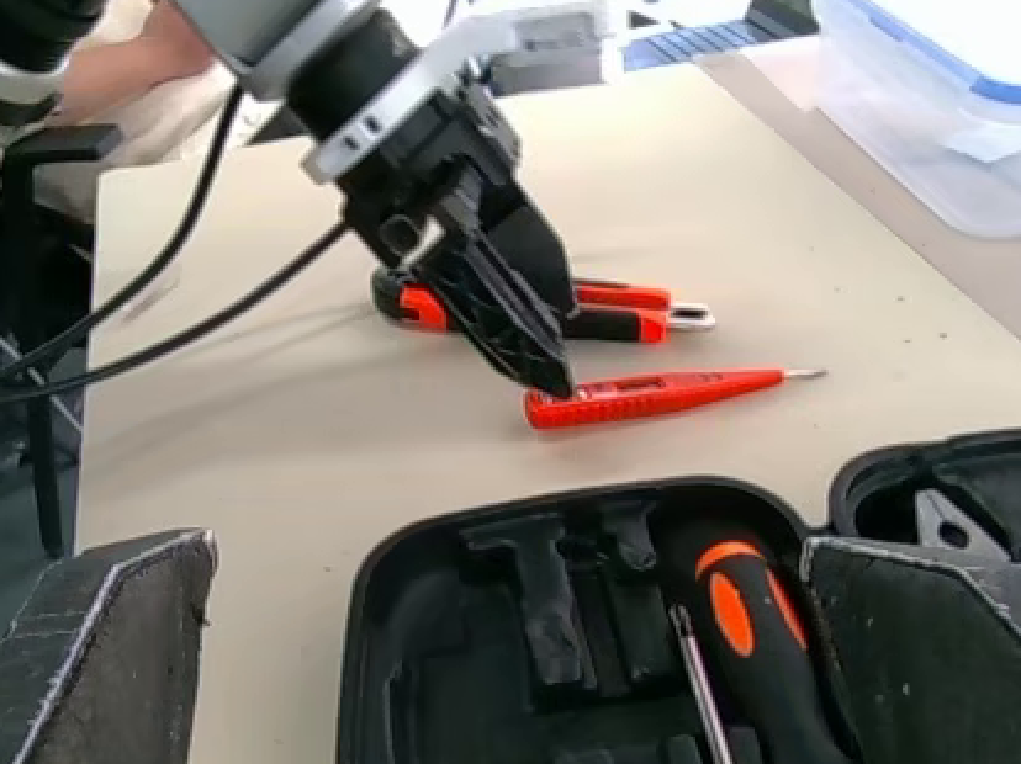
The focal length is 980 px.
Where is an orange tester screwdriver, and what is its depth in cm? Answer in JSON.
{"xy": [637, 398], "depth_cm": 38.2}
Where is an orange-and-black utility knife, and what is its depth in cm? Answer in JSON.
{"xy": [615, 311], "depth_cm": 42.1}
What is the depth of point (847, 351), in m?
0.407
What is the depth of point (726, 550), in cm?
29.5
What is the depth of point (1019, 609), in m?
0.071
